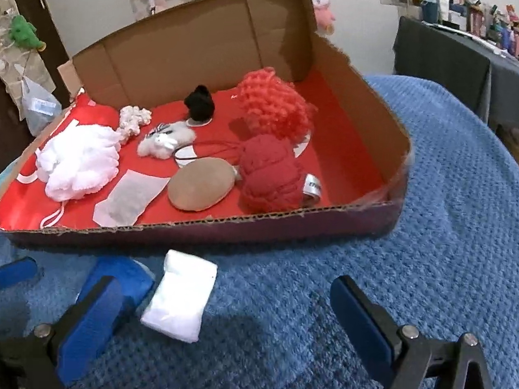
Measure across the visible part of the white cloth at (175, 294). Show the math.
Real size ≈ 2.8 cm
Endpoints: (157, 288), (206, 304)
Size in the image = sqrt((206 - 157)^2 + (304 - 288)^2) = 52 px
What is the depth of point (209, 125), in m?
0.27
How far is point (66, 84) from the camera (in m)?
0.30
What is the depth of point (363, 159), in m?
0.15
